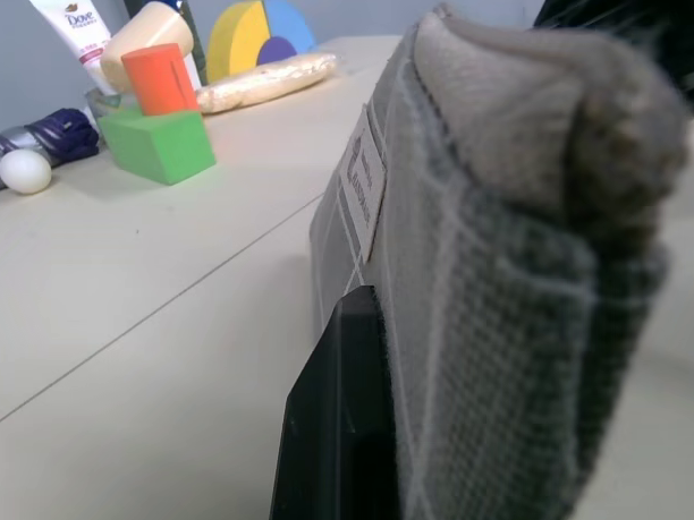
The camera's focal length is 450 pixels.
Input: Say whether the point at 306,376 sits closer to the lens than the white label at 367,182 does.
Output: Yes.
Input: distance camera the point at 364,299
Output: From the lens, the point at 364,299 is about 0.083 m away.
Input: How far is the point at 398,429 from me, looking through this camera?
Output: Relative to the camera, the point at 398,429 sits at a depth of 0.064 m.
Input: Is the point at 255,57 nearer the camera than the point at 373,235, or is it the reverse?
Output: The point at 255,57 and the point at 373,235 differ in depth, and the closer of them is the point at 373,235.
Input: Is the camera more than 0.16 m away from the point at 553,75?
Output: No.
